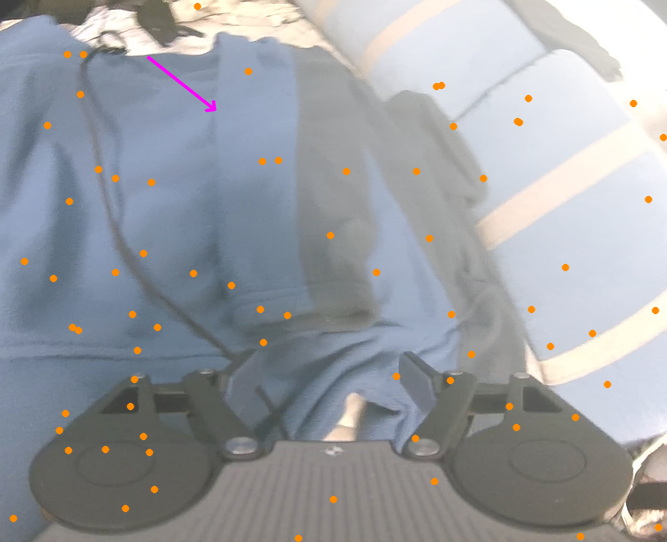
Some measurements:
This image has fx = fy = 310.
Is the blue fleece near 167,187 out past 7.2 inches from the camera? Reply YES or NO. YES
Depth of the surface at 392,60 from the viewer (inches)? approximately 17.9 inches
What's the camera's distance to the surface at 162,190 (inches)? approximately 9.4 inches
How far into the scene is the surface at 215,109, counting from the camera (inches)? approximately 11.4 inches
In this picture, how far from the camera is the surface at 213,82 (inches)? approximately 12.0 inches
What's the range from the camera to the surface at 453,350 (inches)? approximately 12.0 inches
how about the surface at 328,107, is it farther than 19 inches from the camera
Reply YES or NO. NO
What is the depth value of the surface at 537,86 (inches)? approximately 12.5 inches
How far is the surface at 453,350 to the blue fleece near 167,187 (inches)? approximately 12.8 inches
